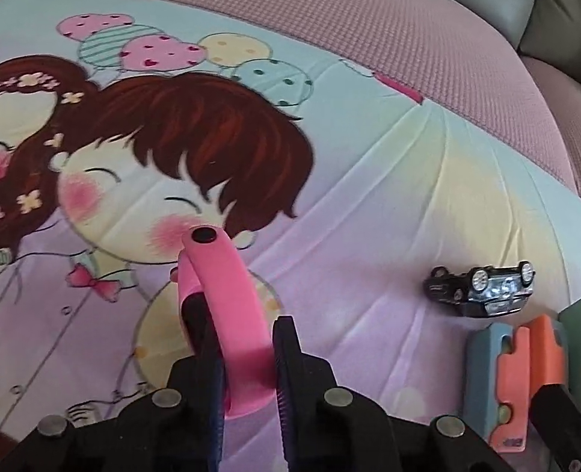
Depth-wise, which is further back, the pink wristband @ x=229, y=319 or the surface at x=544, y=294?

The surface at x=544, y=294

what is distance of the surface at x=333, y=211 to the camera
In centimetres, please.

20.0 centimeters

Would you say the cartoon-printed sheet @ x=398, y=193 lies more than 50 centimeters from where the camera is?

No

